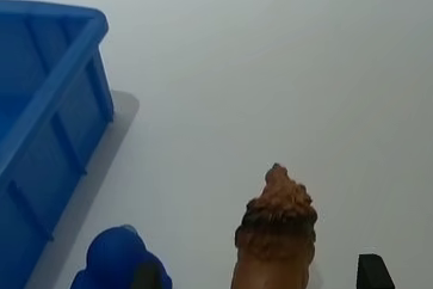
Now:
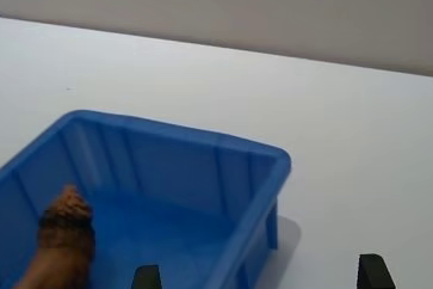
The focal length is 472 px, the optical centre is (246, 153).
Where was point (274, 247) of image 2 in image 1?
[110, 121]
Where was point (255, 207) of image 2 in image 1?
[65, 66]
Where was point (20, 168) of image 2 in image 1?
out of view
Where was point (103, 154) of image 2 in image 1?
out of view
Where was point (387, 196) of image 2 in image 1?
[227, 62]
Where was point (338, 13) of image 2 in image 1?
out of view
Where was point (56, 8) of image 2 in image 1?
out of view
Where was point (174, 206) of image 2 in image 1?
out of view
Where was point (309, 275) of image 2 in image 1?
[147, 142]
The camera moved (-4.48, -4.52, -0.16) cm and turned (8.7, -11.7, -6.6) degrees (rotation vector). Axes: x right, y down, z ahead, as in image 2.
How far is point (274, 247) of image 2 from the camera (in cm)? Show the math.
Match in image 1: (110, 121)
Lens distortion: small
With the camera's turn undone = (110, 121) rotated by (-8.7, 11.7, 6.6) degrees = (210, 183)
Shift in x = 210 − 274 = -64 px
Pixels from centre = 210 − 246 = -36 px
Depth = (focal length × move right − pixels from centre × move ahead) ÷ shift = (472 × (-4.48) − (-36) × (-0.16)) ÷ (-64) = (-2114.56 − 5.76) ÷ (-64) = -2120.32 ÷ (-64) = 33.1 cm
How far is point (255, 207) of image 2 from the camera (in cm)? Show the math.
Match in image 1: (65, 66)
Lens distortion: small
With the camera's turn undone = (65, 66) rotated by (-8.7, 11.7, 6.6) degrees = (177, 128)
Shift in y = 128 − 207 = -79 px
Pixels from centre = 128 − 153 = -25 px
Depth = (focal length × move down − pixels from centre × move ahead) ÷ shift = (472 × (-4.52) − (-25) × (-0.16)) ÷ (-79) = (-2133.44 − 4) ÷ (-79) = -2137.44 ÷ (-79) = 27.1 cm
